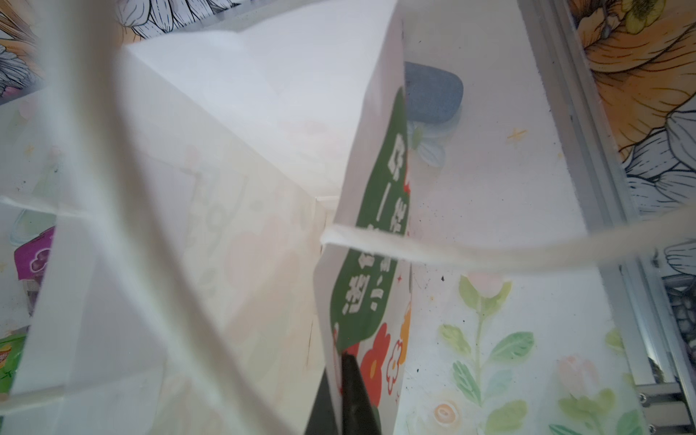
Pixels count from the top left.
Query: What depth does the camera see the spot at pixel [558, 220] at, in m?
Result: 0.295
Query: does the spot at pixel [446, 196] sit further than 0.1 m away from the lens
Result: Yes.
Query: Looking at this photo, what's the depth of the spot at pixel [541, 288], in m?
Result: 0.289
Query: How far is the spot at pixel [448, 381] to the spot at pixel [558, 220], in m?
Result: 0.226
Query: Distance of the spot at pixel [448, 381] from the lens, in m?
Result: 0.296
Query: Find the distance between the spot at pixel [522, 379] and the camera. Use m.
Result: 0.282
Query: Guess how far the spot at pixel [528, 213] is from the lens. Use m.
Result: 0.302
